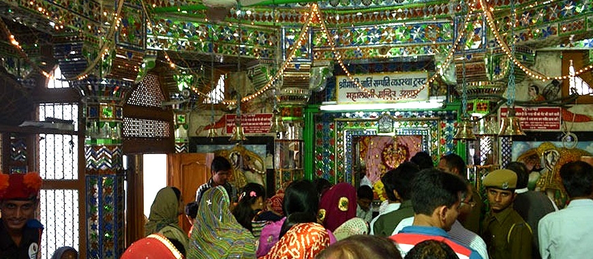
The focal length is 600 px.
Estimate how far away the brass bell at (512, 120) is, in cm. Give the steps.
Opposite edges: (511, 107), (511, 136)
Real size ≈ 26.0 cm
Size in the image = 136 − 107 = 29 px
Depth = focal length × real size ÷ size in the image = 600 × 26.0 ÷ 29 = 537.9 cm
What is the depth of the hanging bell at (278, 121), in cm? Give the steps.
Opposite edges: (276, 111), (276, 132)
Real size ≈ 28.0 cm
Size in the image = 132 − 111 = 21 px
Depth = focal length × real size ÷ size in the image = 600 × 28.0 ÷ 21 = 800.0 cm
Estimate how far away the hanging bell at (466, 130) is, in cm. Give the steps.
Opposite edges: (453, 138), (476, 138)
Real size ≈ 24.6 cm
Size in the image = 476 − 453 = 23 px
Depth = focal length × real size ÷ size in the image = 600 × 24.6 ÷ 23 = 641.7 cm
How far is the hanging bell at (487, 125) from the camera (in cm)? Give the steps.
Opposite edges: (474, 127), (498, 127)
Real size ≈ 31.5 cm
Size in the image = 498 − 474 = 24 px
Depth = focal length × real size ÷ size in the image = 600 × 31.5 ÷ 24 = 787.5 cm
